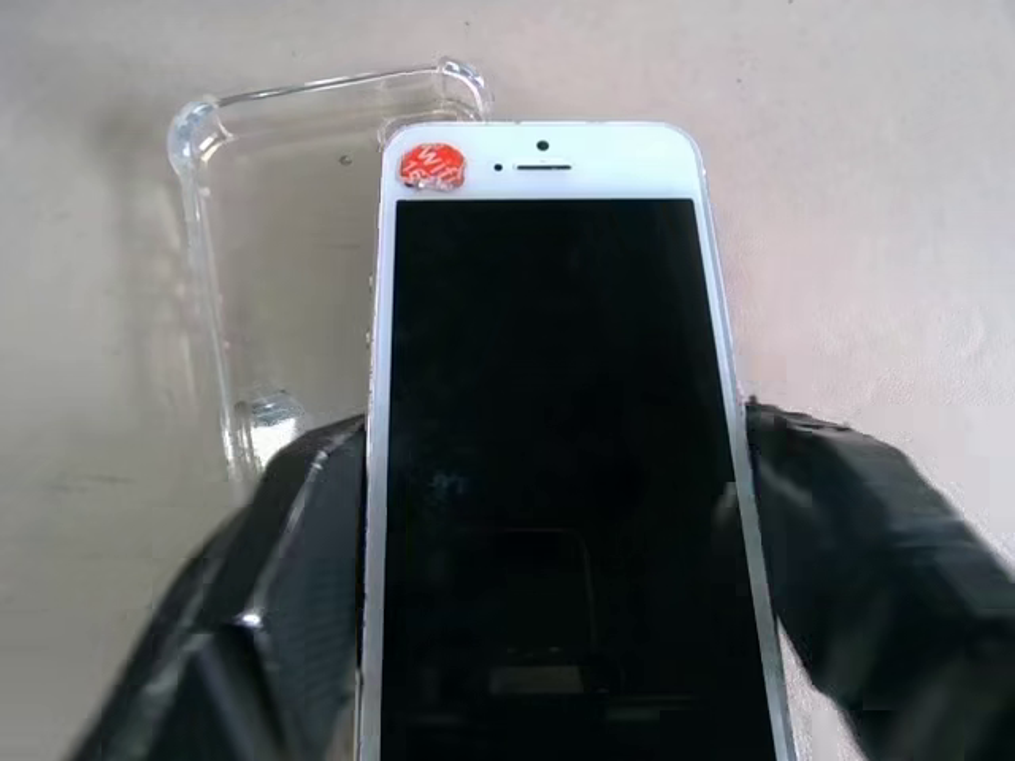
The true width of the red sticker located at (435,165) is 1.0 centimetres.
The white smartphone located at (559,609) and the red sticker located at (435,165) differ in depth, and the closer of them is the white smartphone.
